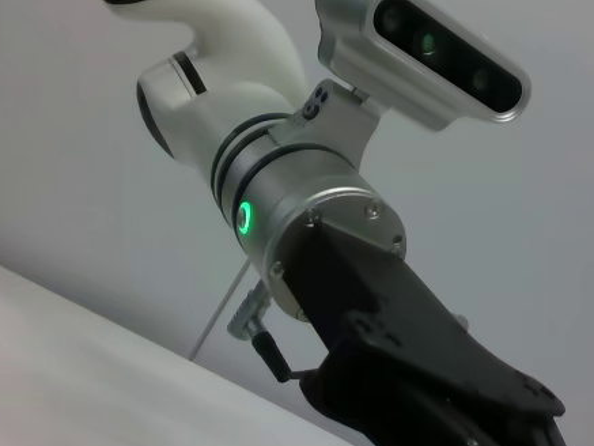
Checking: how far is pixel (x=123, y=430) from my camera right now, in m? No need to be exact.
0.62 m

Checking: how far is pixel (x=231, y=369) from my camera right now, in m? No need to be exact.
0.81 m

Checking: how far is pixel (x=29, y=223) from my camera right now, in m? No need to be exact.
0.76 m

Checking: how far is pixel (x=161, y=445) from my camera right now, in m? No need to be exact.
0.63 m

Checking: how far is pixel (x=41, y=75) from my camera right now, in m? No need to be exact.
0.73 m

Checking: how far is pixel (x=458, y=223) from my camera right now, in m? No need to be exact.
0.76 m

